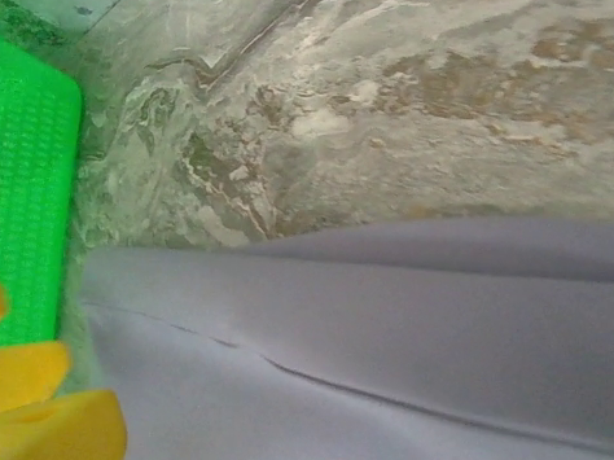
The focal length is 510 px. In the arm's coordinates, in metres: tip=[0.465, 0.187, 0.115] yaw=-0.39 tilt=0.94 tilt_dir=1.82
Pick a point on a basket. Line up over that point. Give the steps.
Basket: pixel (17, 109)
Spot straight below the gripper: (551, 385)
Error right in the picture ≈ -0.361 m
Error up in the picture ≈ 0.194 m
Picture right, in the arm's axes = (cos(yaw), sin(yaw)) = (cos(-0.39), sin(-0.39)) = (0.925, -0.380)
Picture up, in the arm's axes = (-sin(yaw), cos(yaw)) = (0.380, 0.925)
Move = error right × picture right + error up × picture up = -0.361 × (0.925, -0.380) + 0.194 × (0.380, 0.925) = (-0.260, 0.317) m
Goal = tip + move = (0.465, 0.187) + (-0.260, 0.317) = (0.205, 0.504) m
Distance to move = √((-0.260)² + 0.317²) = 0.410 m
Lined up before moving (within 0.02 m)? 0.410 ≥ 0.02, so no
